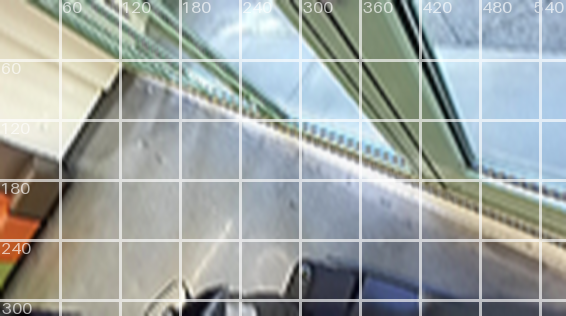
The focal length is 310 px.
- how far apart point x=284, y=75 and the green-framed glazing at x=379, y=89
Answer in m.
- Between point x=284, y=75 and the green-framed glazing at x=379, y=89, the distance is 1.38 m.
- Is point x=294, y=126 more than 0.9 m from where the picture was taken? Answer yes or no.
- yes
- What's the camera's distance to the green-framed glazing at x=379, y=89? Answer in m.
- The green-framed glazing at x=379, y=89 sits 0.63 m from the camera.
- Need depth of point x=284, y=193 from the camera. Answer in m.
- The distance from the camera to point x=284, y=193 is 1.55 m.
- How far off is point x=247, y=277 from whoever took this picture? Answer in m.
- The distance between the camera and point x=247, y=277 comes out to 1.48 m.
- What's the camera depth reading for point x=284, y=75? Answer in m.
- Along the camera's viewing axis, point x=284, y=75 is 1.95 m out.
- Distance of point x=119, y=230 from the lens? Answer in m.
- The depth of point x=119, y=230 is 2.42 m.
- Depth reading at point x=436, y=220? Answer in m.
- By my estimate, point x=436, y=220 is 1.08 m from the camera.
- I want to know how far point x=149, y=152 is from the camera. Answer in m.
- Measured from the camera, point x=149, y=152 is 2.63 m away.
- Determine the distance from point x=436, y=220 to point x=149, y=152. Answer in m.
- Point x=436, y=220 and point x=149, y=152 are 2.30 m apart.
